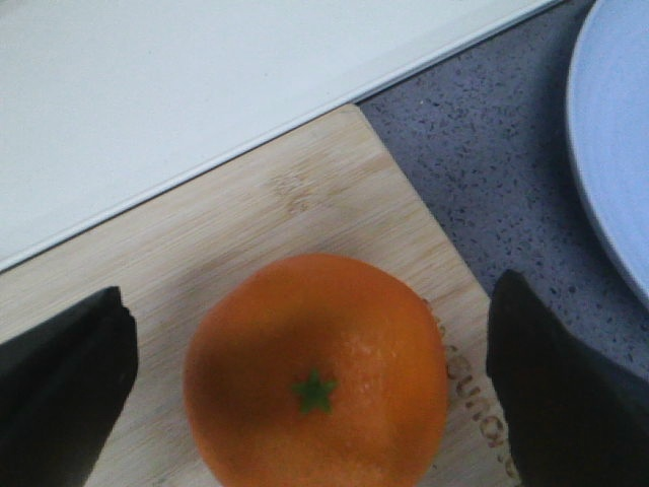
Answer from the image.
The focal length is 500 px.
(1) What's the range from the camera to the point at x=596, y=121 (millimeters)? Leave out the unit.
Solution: 208
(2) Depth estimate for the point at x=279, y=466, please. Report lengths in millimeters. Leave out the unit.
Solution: 117
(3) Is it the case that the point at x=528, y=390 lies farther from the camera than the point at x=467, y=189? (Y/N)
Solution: N.
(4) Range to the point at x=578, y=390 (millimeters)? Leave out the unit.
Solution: 74
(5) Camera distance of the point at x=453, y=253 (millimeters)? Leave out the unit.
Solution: 191
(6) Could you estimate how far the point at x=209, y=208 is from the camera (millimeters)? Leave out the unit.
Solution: 199
